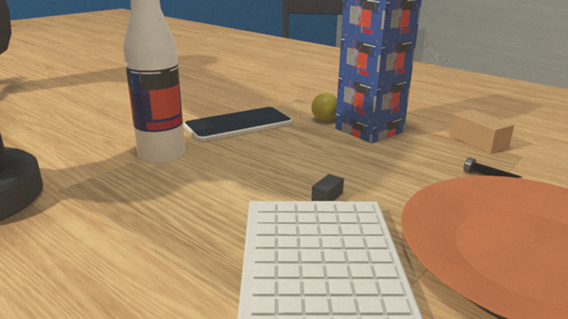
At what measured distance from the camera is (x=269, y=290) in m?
0.34

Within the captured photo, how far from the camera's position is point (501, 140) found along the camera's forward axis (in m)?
0.61

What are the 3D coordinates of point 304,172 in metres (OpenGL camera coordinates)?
(0.024, -0.015, -0.556)

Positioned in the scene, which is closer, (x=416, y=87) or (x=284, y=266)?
(x=284, y=266)

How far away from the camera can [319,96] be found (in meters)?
0.69

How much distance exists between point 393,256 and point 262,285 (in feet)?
0.38

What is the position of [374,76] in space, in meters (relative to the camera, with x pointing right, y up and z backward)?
(0.116, 0.107, -0.599)

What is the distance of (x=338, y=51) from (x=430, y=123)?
49.7 centimetres

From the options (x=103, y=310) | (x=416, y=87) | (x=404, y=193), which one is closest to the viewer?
(x=103, y=310)

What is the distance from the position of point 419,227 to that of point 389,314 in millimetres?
121

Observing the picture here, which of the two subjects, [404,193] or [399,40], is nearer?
[404,193]

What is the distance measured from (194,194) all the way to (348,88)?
0.27 m

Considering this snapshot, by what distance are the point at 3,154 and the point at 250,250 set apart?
281mm

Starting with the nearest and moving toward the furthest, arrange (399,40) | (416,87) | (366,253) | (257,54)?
(366,253)
(399,40)
(416,87)
(257,54)

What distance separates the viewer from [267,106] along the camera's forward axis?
30.45 inches

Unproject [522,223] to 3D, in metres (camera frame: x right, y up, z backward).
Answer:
(0.232, -0.063, -0.454)

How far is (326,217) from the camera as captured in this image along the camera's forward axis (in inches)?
17.15

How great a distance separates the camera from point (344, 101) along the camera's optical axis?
2.145ft

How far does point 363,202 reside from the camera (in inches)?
18.40

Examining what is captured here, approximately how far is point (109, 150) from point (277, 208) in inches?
10.76

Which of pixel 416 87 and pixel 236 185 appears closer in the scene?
pixel 236 185

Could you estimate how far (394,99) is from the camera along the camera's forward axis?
63.2 cm

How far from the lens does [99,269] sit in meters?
0.39
